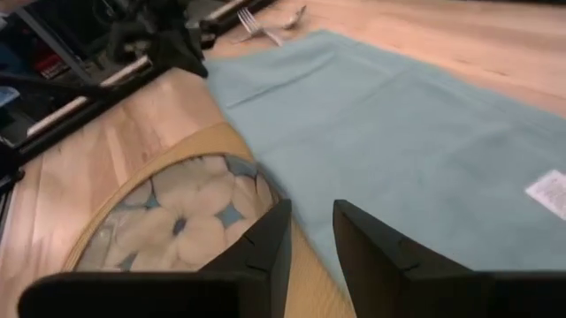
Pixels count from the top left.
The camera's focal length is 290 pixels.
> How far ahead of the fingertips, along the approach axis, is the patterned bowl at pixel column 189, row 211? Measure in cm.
16.4 cm
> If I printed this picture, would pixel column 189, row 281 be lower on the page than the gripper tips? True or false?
True
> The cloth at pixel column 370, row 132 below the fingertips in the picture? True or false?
False
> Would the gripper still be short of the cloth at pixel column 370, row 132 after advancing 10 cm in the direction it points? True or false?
True
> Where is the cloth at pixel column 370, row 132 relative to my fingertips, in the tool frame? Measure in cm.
Right by 7.9 cm, down by 2.1 cm and forward by 19.9 cm
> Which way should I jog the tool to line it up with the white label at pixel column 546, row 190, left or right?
Right
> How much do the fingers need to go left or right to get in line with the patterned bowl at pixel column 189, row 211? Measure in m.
Left by 0.110 m
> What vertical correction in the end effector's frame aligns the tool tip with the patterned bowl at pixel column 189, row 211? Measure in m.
Down by 0.097 m
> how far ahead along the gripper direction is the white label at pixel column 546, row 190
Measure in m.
0.090 m
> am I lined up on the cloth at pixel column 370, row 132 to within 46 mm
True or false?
False
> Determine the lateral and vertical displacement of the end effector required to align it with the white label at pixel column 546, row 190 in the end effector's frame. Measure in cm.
Right by 17.9 cm and down by 3.6 cm
